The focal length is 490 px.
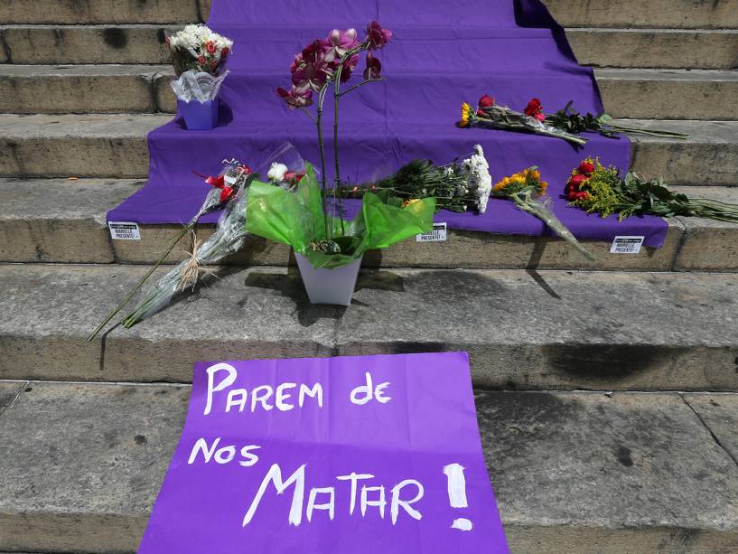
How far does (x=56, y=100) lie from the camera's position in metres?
3.37

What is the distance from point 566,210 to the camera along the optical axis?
267cm

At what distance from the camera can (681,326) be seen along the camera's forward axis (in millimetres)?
2180

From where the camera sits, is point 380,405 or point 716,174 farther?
point 716,174

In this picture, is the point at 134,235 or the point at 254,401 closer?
the point at 254,401

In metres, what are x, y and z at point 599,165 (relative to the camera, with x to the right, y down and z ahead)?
(1.26, -0.61, 2.73)

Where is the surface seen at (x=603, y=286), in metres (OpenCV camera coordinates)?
(1.17, 0.04, 2.48)

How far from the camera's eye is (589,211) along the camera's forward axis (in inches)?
102

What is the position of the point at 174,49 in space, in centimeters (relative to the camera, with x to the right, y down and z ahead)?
(-113, -132, 282)

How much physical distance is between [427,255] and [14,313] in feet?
6.45

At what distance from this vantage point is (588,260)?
255 cm

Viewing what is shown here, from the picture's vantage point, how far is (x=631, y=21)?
3.95 metres

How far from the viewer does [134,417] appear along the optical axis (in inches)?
78.0

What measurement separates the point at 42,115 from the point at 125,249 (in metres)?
1.65

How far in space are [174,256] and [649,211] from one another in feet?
8.15

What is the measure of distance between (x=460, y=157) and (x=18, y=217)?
239cm

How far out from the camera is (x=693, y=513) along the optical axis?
1.66m

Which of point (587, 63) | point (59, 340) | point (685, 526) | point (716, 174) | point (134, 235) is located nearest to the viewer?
point (685, 526)

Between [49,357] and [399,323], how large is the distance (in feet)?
5.05

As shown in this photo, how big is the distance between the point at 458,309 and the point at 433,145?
1096 millimetres

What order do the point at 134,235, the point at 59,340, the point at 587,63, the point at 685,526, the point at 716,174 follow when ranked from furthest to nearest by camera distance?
1. the point at 587,63
2. the point at 716,174
3. the point at 134,235
4. the point at 59,340
5. the point at 685,526

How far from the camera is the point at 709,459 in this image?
6.04 ft
